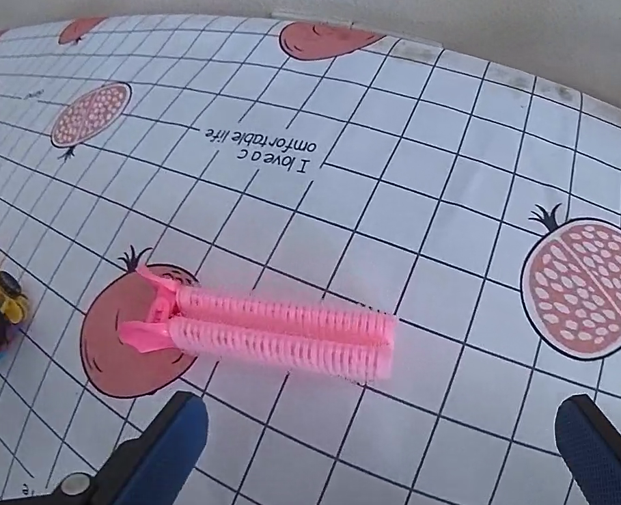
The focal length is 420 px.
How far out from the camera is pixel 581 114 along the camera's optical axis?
188mm

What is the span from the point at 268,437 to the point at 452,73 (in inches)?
8.23

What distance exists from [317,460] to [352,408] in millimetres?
24

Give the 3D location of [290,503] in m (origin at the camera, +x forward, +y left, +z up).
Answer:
(0.134, 0.010, -0.091)

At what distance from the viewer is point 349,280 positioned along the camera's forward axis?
6.72 inches

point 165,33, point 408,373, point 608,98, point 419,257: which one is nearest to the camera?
point 408,373

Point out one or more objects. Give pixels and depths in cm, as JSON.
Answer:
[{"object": "pink hair roller clip", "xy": [274, 331], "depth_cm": 14.5}]

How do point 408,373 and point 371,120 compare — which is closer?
point 408,373

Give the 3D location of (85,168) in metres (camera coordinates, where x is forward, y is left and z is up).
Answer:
(0.237, 0.145, 0.054)

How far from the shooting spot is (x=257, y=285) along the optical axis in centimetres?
17.7

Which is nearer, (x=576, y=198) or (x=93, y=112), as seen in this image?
(x=576, y=198)

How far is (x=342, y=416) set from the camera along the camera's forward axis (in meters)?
0.146

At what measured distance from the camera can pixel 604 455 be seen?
2.61 inches

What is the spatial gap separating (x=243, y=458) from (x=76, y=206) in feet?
0.571

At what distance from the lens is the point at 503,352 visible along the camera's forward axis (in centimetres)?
14.5

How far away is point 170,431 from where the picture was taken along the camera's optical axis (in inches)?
3.55

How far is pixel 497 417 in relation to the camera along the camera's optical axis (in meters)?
0.134
